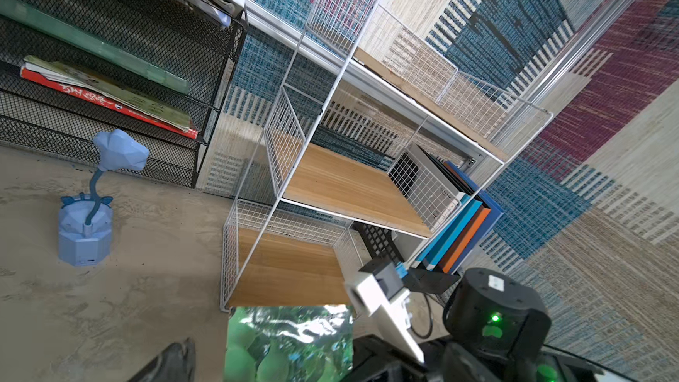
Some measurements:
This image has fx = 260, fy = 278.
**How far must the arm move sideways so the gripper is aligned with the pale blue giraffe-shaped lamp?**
Left by 0.315 metres

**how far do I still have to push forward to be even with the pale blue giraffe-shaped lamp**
0.250 metres

